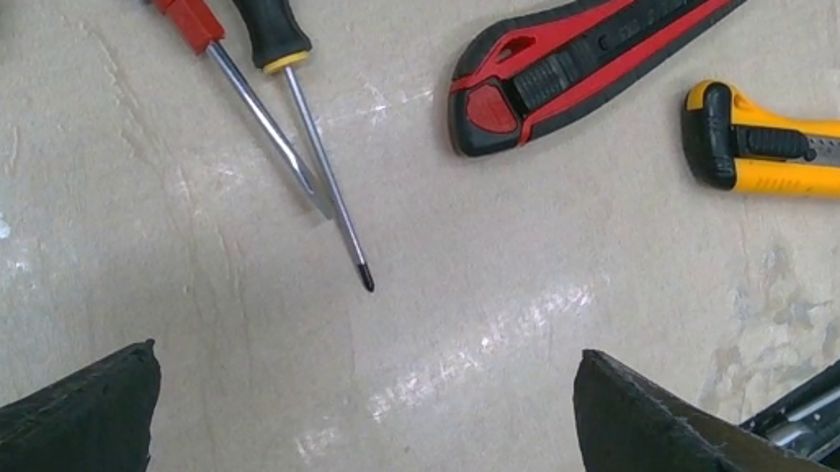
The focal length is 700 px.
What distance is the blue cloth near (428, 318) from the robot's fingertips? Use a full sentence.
I can't answer that: there isn't a blue cloth in the photo.
Find a red-black utility knife. Give the pixel, then the depth in metres.
(616, 30), 0.241 m
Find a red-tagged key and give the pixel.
I can't spot any red-tagged key.
